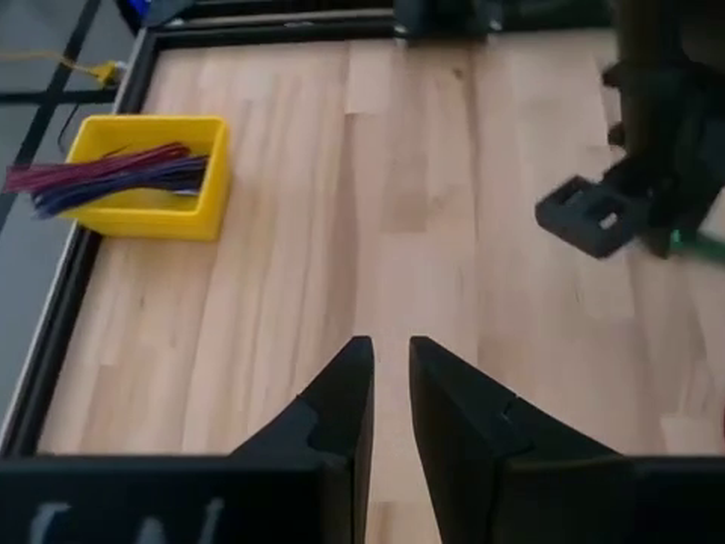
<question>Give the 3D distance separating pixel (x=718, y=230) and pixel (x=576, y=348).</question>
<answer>18.2 cm</answer>
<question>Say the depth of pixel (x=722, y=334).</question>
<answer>41.6 cm</answer>
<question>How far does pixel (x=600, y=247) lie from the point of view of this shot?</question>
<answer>27.7 cm</answer>
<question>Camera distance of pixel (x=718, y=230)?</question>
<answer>45.6 cm</answer>
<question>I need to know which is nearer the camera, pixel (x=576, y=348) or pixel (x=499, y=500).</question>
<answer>pixel (x=499, y=500)</answer>
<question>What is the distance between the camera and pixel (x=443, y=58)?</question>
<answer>57.6 cm</answer>
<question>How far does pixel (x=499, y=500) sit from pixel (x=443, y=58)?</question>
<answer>59.1 cm</answer>
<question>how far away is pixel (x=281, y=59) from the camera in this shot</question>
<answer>59.8 cm</answer>
